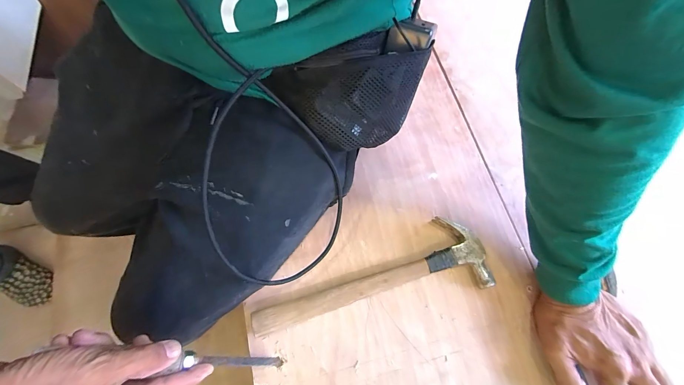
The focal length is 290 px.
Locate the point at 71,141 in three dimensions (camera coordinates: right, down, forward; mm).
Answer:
(-367, -69, 390)

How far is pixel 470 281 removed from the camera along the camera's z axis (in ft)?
1.288

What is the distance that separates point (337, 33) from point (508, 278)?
1.240 ft

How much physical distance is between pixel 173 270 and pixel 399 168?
32.7 centimetres

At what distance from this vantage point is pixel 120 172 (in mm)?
373

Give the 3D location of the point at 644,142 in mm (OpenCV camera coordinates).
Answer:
(235, -39, 223)

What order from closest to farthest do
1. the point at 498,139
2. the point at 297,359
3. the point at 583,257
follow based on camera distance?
1. the point at 583,257
2. the point at 297,359
3. the point at 498,139

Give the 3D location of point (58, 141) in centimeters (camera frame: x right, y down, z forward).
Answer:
(-39.1, -7.0, 39.6)

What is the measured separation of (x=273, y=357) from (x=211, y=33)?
354 mm

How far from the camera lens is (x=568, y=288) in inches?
12.86

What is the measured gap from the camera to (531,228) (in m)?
0.360

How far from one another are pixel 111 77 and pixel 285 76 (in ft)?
0.794

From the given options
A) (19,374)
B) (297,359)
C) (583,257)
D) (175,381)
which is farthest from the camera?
(297,359)

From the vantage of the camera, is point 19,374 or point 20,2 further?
point 20,2

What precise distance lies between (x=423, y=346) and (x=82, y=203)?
19.89 inches

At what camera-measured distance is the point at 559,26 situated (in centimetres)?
20.7

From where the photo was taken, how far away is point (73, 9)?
0.938m

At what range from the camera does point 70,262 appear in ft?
2.748

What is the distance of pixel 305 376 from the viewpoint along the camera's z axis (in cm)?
34.8

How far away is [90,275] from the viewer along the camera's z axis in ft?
2.716

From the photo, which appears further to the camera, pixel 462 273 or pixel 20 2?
pixel 20 2

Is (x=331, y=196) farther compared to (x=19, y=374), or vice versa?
(x=331, y=196)
